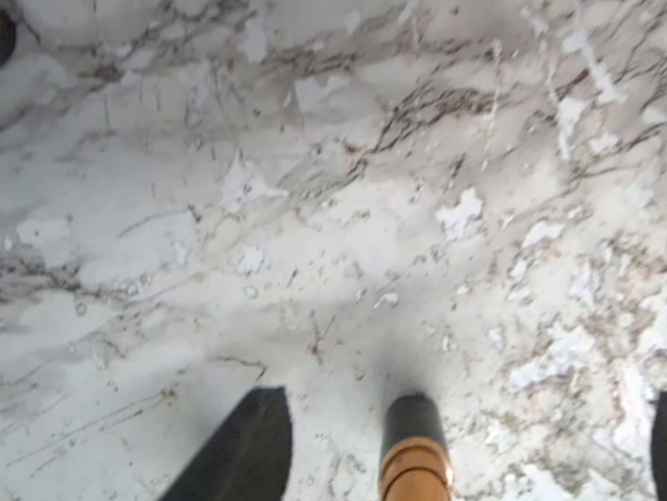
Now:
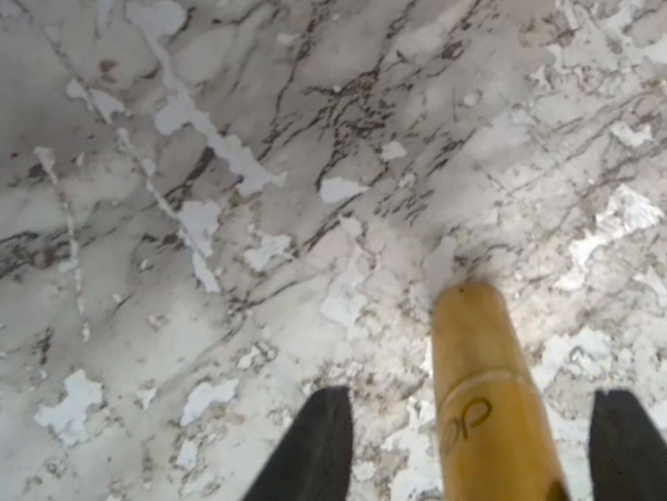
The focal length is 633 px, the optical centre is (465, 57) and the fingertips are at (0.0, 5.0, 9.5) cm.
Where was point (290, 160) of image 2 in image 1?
[631, 89]
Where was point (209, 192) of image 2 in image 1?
[580, 95]
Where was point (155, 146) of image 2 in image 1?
[558, 58]
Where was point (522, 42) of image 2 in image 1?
out of view
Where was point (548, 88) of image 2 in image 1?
out of view
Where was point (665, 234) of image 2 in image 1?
out of view
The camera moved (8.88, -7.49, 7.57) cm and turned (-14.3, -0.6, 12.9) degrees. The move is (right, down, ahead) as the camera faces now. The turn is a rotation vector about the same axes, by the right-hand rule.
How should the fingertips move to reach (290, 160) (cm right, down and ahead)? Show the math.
Match in image 1: (631, 89)
Lens distortion: small
Corrected for the turn = (631, 89) rotated by (14.3, 0.6, -12.9) degrees = (627, -110)
Disparity in x = 627 - 290 = 337 px
Pixels from centre = 627 - 465 = 162 px
Depth = (focal length * move right - pixels from centre * move ahead) / disparity = (633 * 8.88 - 162 * 7.57) / 337 = (5621.04 - 1226.34) / 337 = 4394.7 / 337 = 13.0 cm
Right of the camera = (x - centre x) * depth / focal length = (290 - 465) * 13.0 / 633 = -3.6 cm
Down from the camera = (y - centre y) * depth / focal length = (160 - 57) * 13.0 / 633 = 2.1 cm
From the fingertips = (right, down, depth) - fingertips = (-3.6, 2.1, 13.0) - (0.0, 5.0, 9.5) = (-3.6, -2.9, 3.5) cm
Is that point where the fingertips would close? no
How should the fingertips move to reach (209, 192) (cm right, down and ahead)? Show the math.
Match in image 1: (580, 95)
Lens distortion: small
Corrected for the turn = (580, 95) rotated by (14.3, 0.6, -12.9) degrees = (577, -92)
Disparity in x = 577 - 209 = 368 px
Pixels from centre = 577 - 465 = 112 px
Depth = (focal length * move right - pixels from centre * move ahead) / disparity = (633 * 8.88 - 112 * 7.57) / 368 = (5621.04 - 847.84) / 368 = 4773.2 / 368 = 13.0 cm
Right of the camera ~ -5.3 cm
Down from the camera ~ 2.6 cm
From the fingertips = (right, down, depth) - fingertips = (-5.3, 2.6, 13.0) - (0.0, 5.0, 9.5) = (-5.3, -2.4, 3.5) cm
Is that point where the fingertips would close? no
